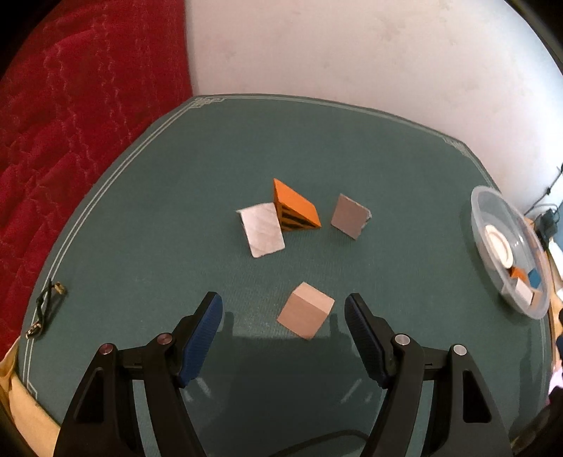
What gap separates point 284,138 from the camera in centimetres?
29.6

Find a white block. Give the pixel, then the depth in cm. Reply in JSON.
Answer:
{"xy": [262, 230], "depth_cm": 17.5}

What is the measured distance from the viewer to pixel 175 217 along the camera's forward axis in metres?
0.198

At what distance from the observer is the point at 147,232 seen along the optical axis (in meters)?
0.185

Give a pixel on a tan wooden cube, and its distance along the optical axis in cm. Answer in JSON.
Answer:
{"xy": [305, 315], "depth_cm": 13.5}

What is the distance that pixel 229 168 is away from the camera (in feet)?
0.810

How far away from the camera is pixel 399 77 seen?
355 mm

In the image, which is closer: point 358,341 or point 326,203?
point 358,341

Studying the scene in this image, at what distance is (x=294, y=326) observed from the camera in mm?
138

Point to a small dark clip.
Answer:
[46, 309]

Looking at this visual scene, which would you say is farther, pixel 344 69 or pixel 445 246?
pixel 344 69

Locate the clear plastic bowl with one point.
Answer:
(493,225)

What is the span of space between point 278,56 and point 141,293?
555mm

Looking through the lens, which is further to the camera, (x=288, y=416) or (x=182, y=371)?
(x=288, y=416)

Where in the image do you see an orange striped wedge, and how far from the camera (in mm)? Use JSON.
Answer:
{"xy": [294, 211], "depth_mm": 174}

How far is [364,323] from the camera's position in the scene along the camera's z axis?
83mm

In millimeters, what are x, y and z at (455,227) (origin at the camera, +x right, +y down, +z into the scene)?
(217, -14, 206)

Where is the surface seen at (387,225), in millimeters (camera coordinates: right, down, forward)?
(107, -13, 201)

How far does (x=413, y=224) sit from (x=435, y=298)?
86mm

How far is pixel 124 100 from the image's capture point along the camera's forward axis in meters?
0.251

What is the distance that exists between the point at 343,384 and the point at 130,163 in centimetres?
37.9

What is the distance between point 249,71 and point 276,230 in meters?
0.498

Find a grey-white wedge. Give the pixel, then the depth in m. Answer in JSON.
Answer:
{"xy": [349, 217], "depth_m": 0.180}
